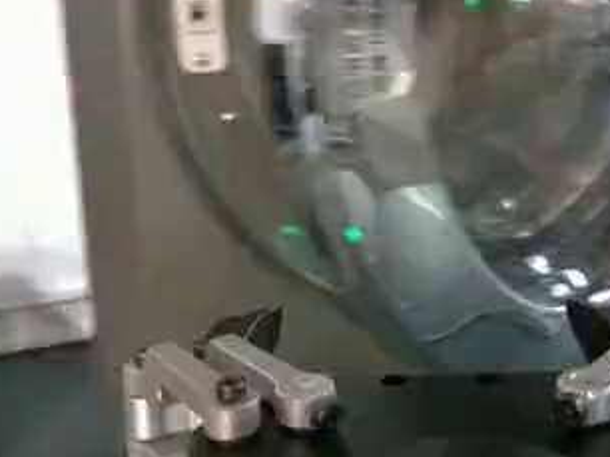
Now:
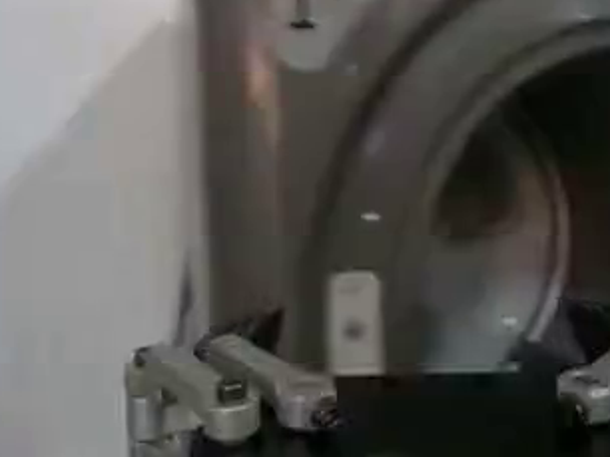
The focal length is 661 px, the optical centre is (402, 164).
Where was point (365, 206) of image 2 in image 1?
out of view
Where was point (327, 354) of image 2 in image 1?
[175, 34]
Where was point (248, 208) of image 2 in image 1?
out of view
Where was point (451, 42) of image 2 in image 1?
out of view
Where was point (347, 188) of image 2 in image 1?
out of view
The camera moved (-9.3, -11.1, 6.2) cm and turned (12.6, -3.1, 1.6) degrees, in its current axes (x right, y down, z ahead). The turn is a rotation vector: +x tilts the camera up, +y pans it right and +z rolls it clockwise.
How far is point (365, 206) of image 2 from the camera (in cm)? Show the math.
In image 1: out of view, so can't triangulate
Estimated depth ≈ 46.2 cm
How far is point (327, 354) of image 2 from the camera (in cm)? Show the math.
In image 1: (175, 34)
Lens distortion: small
Without the rotation = (175, 34) rotated by (-12.6, 3.1, -1.6) degrees = (217, 188)
Parallax in y = 188 − 354 = -166 px
Pixels from centre = 188 − 164 = 24 px
Depth = (focal length × move down − pixels from centre × move ahead) / parallax = (661 × (-11.1) − 24 × 6.2) / (-166) = (-7337.1 − 148.8) / (-166) = -7485.9 / (-166) = 45.1 cm
